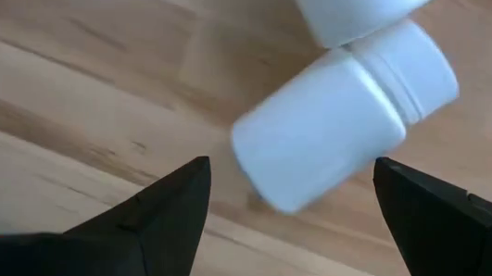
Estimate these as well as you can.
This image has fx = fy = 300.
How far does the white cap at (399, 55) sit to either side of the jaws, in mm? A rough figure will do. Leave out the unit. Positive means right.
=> +29
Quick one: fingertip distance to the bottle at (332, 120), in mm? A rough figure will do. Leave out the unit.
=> 25
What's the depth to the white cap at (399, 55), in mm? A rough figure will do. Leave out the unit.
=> 90
